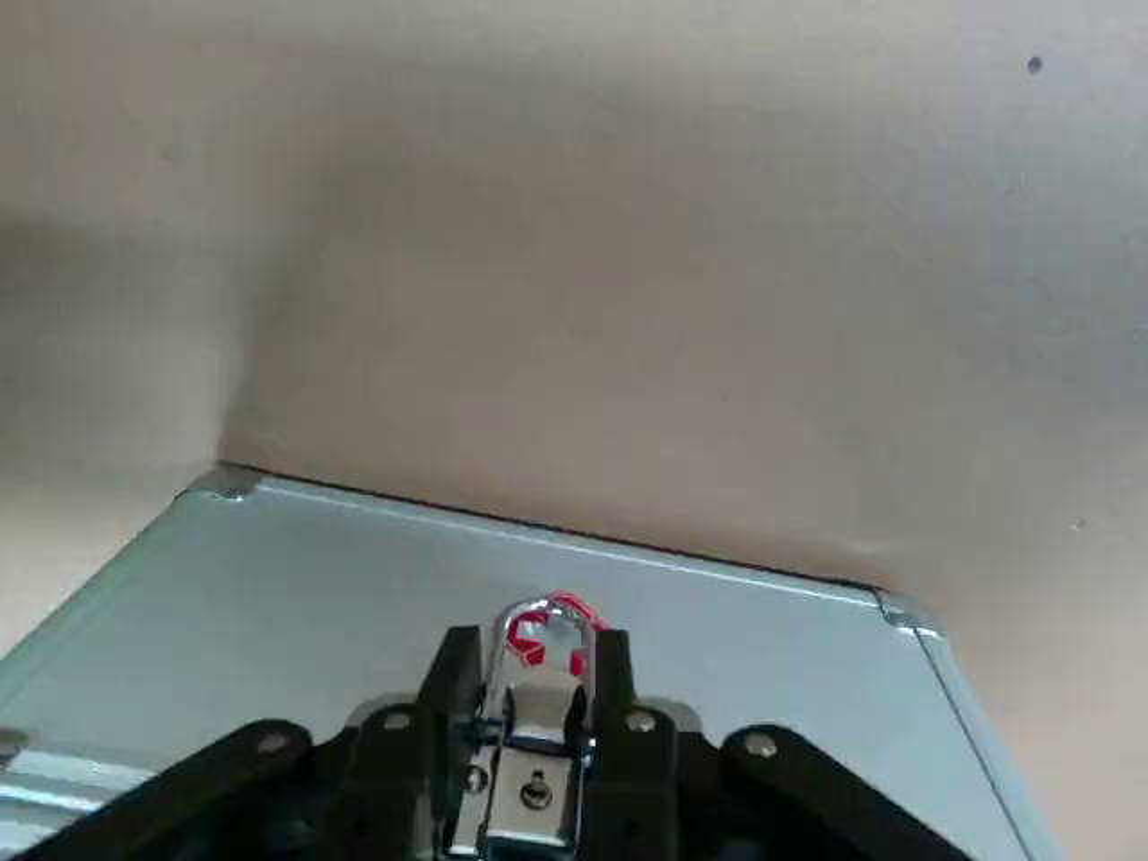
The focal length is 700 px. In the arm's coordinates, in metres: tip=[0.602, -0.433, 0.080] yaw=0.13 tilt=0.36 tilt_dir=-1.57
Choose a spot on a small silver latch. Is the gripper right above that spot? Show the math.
Small silver latch: at (531, 790)
Going straight down, the gripper lands at: (567, 478)
Error right in the image: about 0.001 m
Error up in the image: about -0.010 m
Image right, in the arm's axes = (cos(yaw), sin(yaw)) = (cos(0.13), sin(0.13)) = (0.992, 0.130)
Image up, in the arm's axes = (-sin(yaw), cos(yaw)) = (-0.130, 0.992)
Move = error right * image right + error up * image up = 0.001 * (0.992, 0.130) + (-0.010) * (-0.130, 0.992) = (0.002, -0.010) m
Target = tip + move = (0.602, -0.433) + (0.002, -0.010) = (0.604, -0.443) m
Distance to move = sqrt(0.002^2 + (-0.010)^2) = 0.010 m
Lined up (within 0.02 m)? 0.010 < 0.02, so yes
